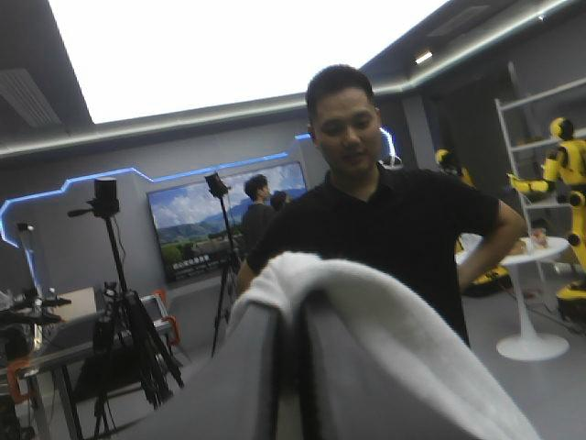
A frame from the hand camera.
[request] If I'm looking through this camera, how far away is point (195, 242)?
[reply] I'd say 177.0 inches.
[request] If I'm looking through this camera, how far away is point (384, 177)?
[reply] I'd say 35.3 inches.
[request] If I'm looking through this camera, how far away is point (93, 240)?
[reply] I'd say 168.8 inches.
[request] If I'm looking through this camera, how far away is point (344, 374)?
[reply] I'd say 3.0 inches.
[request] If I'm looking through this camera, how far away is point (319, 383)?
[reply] I'd say 2.9 inches.
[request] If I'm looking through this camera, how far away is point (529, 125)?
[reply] I'd say 166.0 inches.
